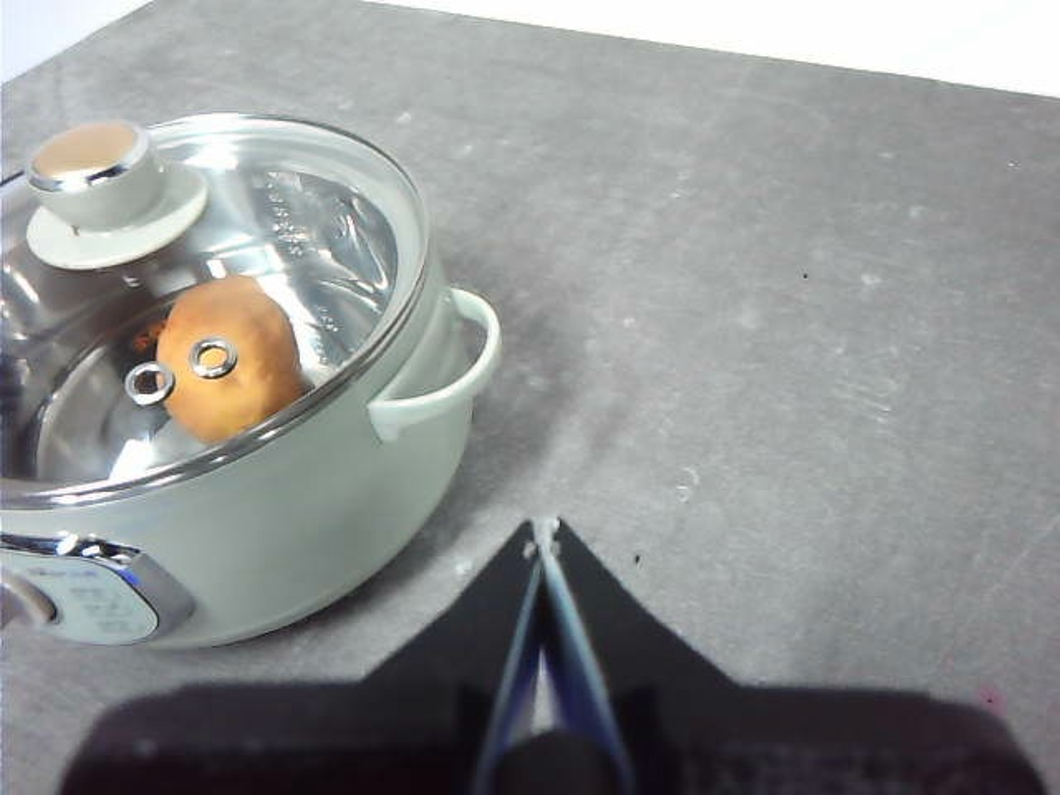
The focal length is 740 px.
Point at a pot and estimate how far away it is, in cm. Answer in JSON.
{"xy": [280, 514], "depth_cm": 28.4}
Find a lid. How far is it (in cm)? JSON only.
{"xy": [249, 249], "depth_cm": 41.1}
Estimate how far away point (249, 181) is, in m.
0.395
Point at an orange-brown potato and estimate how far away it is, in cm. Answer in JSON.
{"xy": [249, 375], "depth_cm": 33.4}
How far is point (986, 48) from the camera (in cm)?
60.5
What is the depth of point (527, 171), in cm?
59.2
